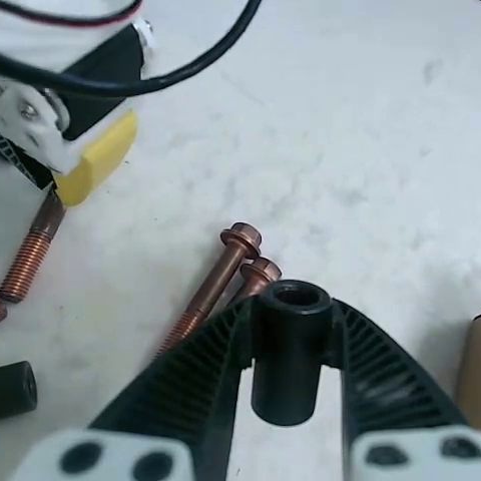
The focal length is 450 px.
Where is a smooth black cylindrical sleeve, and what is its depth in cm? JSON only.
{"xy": [289, 351], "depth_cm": 12.5}
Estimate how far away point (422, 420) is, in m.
0.085
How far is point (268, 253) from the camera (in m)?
0.222
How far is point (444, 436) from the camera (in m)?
0.078
